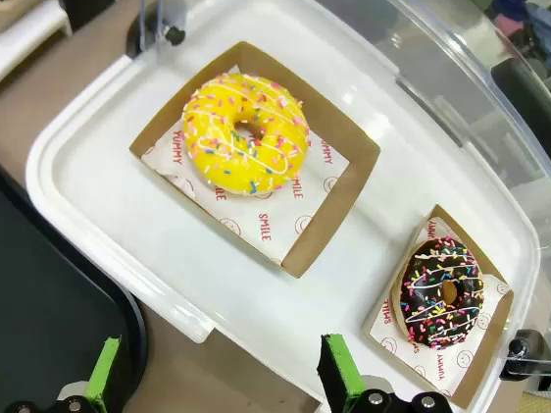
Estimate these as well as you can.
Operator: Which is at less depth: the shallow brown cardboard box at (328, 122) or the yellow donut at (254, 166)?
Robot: The yellow donut.
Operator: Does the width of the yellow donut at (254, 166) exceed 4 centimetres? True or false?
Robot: True.
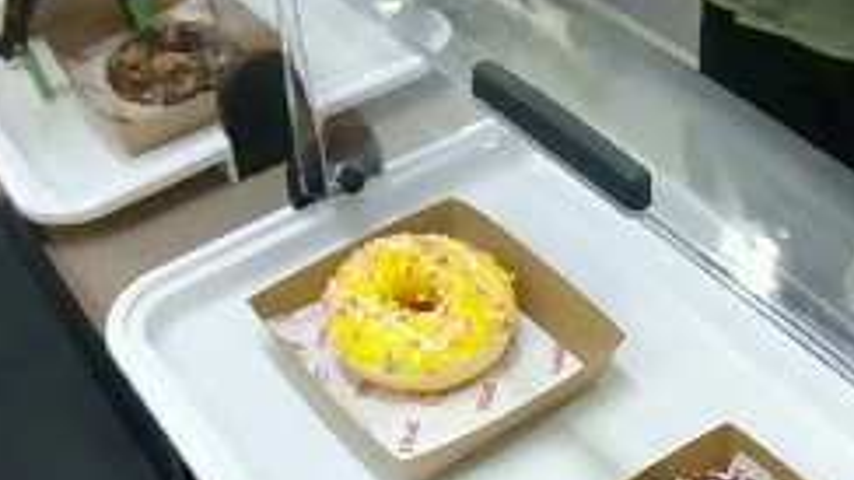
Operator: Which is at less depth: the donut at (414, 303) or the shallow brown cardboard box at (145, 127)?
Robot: The donut.
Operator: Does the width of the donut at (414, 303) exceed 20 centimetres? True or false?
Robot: False.
